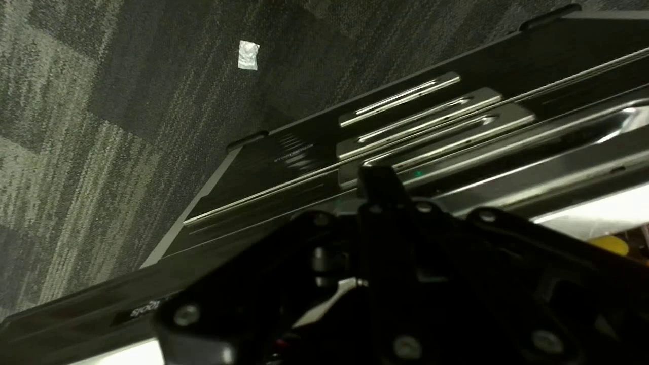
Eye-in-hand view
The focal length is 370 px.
(1) Which one is more in the foreground, pixel <40, 67> or pixel <392, 342>?
(A) pixel <392, 342>
(B) pixel <40, 67>
Solution: (A) pixel <392, 342>
(2) Would you say pixel <16, 41> or pixel <131, 229> is farther from the camera?
(A) pixel <131, 229>
(B) pixel <16, 41>
Solution: (A) pixel <131, 229>
(3) Quick one: depth of pixel <279, 35>?
(A) 94 centimetres
(B) 54 centimetres
(C) 167 centimetres
(D) 294 centimetres
Solution: (A) 94 centimetres
